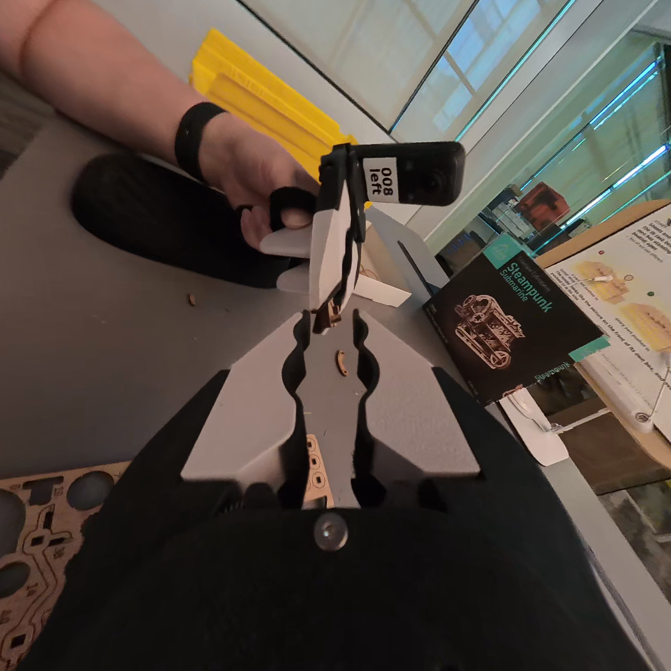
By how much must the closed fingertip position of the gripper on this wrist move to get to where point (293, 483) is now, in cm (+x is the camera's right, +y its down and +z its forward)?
(-2.6, 10.9, 2.9)

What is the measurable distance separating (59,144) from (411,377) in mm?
356

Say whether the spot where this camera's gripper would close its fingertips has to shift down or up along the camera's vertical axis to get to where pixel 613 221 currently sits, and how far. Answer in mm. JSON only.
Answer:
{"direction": "up", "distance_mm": 162}

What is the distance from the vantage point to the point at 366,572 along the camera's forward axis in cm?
4.5

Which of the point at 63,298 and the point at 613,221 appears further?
the point at 613,221

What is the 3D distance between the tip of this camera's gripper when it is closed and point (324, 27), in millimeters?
2955

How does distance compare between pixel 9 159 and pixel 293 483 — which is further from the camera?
pixel 9 159

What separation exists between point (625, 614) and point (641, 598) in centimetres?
7.7

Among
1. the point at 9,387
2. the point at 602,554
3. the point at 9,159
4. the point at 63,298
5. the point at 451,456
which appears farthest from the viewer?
the point at 9,159

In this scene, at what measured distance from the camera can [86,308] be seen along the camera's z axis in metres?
0.178

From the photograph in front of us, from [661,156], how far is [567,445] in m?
4.636

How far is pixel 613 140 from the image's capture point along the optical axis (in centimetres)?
352.5

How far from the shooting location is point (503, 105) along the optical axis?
2793mm

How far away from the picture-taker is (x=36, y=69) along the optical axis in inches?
9.20

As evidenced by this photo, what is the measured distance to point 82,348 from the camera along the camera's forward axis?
163 millimetres

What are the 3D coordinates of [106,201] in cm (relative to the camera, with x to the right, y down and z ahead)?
(-17.5, -10.2, 21.4)

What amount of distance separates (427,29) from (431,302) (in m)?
2.998

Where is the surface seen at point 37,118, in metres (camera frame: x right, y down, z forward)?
(-1.317, -0.959, 1.243)

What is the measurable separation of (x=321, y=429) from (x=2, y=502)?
0.168m

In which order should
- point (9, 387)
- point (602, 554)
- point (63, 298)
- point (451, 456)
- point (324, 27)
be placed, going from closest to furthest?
point (451, 456)
point (9, 387)
point (63, 298)
point (602, 554)
point (324, 27)

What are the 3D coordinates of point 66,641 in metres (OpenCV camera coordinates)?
(-0.040, 0.045, 0.042)

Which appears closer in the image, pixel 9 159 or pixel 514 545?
pixel 514 545

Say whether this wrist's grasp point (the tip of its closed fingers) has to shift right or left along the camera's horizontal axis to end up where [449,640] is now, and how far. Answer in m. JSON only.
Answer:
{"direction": "right", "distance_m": 0.017}

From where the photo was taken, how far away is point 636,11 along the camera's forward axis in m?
2.154

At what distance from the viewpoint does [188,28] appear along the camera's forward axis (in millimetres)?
1846

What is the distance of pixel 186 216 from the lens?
10.12 inches

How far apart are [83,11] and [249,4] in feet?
8.434
